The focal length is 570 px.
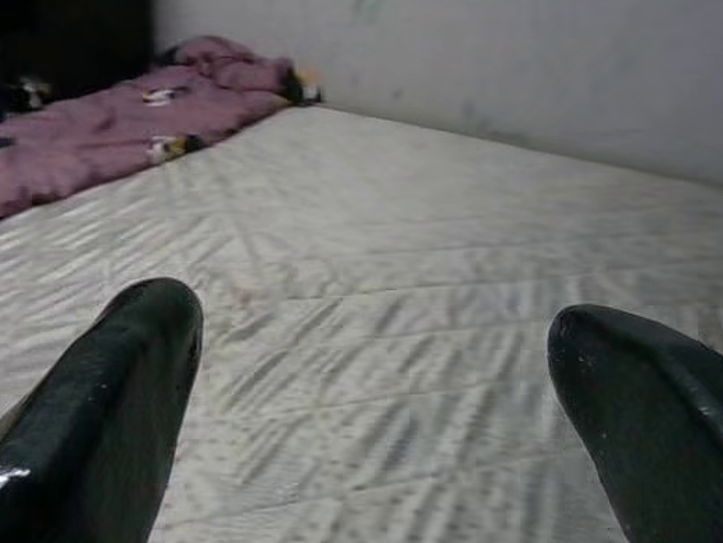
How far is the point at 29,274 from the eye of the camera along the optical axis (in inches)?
27.88

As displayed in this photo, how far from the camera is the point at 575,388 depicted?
95 mm

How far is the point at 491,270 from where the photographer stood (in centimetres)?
80.1

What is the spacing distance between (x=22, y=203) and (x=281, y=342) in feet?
1.734

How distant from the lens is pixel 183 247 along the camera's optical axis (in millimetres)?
793

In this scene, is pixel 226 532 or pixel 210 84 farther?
pixel 210 84

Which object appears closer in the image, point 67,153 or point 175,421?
point 175,421

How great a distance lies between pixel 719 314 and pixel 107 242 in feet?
2.742

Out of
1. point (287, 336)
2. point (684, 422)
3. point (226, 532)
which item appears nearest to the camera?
point (684, 422)

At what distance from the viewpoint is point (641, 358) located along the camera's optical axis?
77mm

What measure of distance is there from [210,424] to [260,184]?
1.907 feet

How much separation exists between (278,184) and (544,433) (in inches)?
25.85

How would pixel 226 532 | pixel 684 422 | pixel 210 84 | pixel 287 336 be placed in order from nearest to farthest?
pixel 684 422 → pixel 226 532 → pixel 287 336 → pixel 210 84

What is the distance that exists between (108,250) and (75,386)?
77.7 centimetres

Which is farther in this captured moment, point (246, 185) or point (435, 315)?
point (246, 185)

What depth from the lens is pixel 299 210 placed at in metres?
0.925

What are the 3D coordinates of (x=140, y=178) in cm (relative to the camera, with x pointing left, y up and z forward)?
(39.5, 16.6, 99.9)

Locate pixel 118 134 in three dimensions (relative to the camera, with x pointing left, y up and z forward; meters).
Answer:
(0.484, 0.273, 1.113)

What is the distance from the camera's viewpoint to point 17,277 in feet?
2.297

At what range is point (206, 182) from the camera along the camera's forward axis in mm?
999

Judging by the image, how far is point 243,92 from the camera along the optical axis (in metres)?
1.398

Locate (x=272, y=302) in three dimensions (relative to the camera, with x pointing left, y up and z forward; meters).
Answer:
(0.110, -0.038, 0.689)

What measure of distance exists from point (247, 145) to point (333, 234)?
43.7cm
